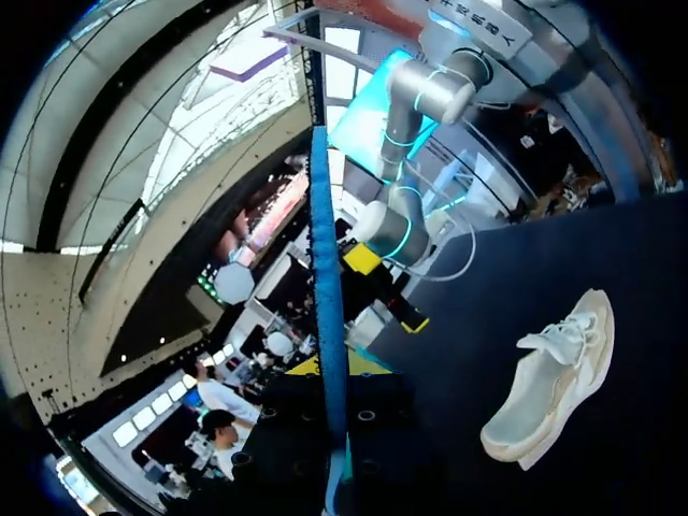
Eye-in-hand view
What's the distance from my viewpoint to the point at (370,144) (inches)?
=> 61.2 in
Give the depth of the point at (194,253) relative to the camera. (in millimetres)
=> 5589 mm
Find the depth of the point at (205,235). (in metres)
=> 5.659 m
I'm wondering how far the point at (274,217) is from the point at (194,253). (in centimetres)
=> 273.0 cm
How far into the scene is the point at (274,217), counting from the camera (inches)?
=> 266.5 in
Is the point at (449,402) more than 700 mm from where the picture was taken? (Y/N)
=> N
